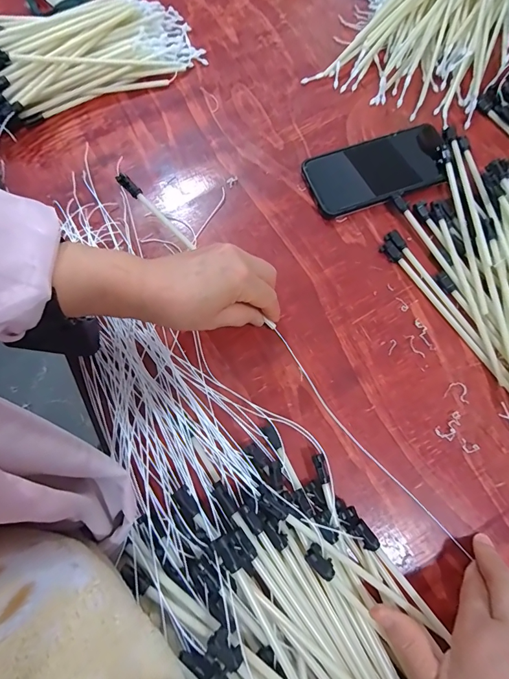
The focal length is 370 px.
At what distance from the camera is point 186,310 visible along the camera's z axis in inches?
11.23

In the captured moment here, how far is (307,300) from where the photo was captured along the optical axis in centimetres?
37.7

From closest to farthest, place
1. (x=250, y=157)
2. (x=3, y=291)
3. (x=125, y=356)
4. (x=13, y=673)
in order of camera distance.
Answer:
(x=13, y=673) < (x=3, y=291) < (x=125, y=356) < (x=250, y=157)

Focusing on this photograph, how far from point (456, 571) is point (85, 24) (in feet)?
2.224

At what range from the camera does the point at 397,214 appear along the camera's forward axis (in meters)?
0.411

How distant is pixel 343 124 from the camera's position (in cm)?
44.8

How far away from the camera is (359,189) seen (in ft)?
1.319

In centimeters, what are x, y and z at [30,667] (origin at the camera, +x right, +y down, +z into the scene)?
(-9.0, 13.2, 14.8)

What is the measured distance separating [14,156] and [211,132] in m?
0.235

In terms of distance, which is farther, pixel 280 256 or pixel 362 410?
pixel 280 256

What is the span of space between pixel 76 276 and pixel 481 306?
362mm

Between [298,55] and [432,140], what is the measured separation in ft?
0.690

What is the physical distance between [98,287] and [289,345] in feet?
0.600

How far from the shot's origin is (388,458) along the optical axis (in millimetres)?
331

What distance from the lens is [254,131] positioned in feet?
1.449

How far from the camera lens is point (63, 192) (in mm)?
407

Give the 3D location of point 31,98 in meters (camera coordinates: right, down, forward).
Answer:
(-0.250, -0.271, 0.411)

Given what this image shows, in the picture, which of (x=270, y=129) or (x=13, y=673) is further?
(x=270, y=129)

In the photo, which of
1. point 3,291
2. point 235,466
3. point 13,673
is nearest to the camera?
point 13,673

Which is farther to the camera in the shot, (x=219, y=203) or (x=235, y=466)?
(x=219, y=203)

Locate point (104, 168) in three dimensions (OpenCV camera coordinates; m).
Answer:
(-0.173, -0.198, 0.423)

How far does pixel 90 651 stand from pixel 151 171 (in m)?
0.418

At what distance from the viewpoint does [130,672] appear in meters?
0.181
